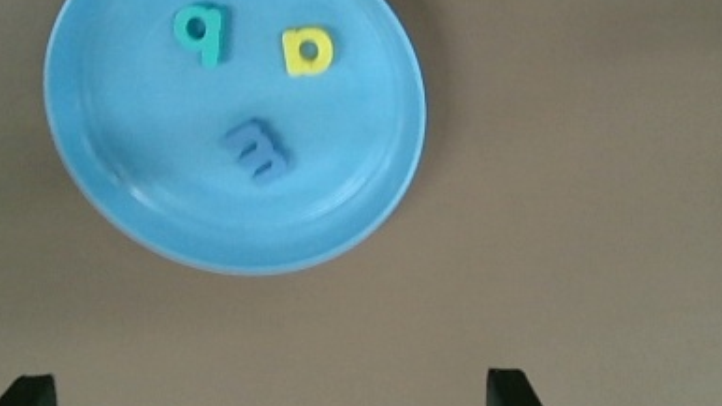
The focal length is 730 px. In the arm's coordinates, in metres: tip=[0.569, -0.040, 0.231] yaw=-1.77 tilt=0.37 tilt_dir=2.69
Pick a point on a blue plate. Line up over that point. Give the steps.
Blue plate: at (244, 167)
Spot straight below the gripper: (343, 38)
Offset right in the picture: about -0.055 m
Offset up in the picture: about -0.075 m
Picture right, in the arm's axes = (cos(yaw), sin(yaw)) = (cos(-1.77), sin(-1.77)) = (-0.198, -0.980)
Picture up, in the arm's axes = (-sin(yaw), cos(yaw)) = (0.980, -0.198)
Move = offset right * picture right + offset up * picture up = -0.055 * (-0.198, -0.980) + (-0.075) * (0.980, -0.198) = (-0.063, 0.069) m
New position = tip + move = (0.569, -0.040) + (-0.063, 0.069) = (0.506, 0.029) m
Distance to move = sqrt((-0.063)^2 + 0.069^2) = 0.093 m
Lined up before the move (within 0.02 m)? 0.093 >= 0.02, so no
